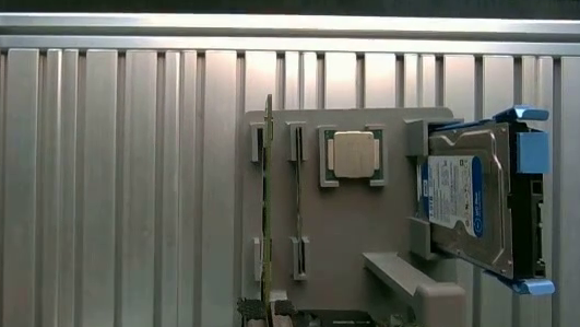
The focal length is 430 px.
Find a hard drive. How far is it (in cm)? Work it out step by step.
Position in the image: (482, 170)
Opposite edges: (483, 121), (483, 267)
Size in the image = 267 - 121 = 146 px
True size: about 10.3 cm
Depth = focal length * true size / size in the image = 430 * 10.3 / 146 = 30.3 cm
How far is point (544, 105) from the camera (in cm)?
43.0
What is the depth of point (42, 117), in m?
0.434
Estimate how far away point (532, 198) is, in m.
0.272
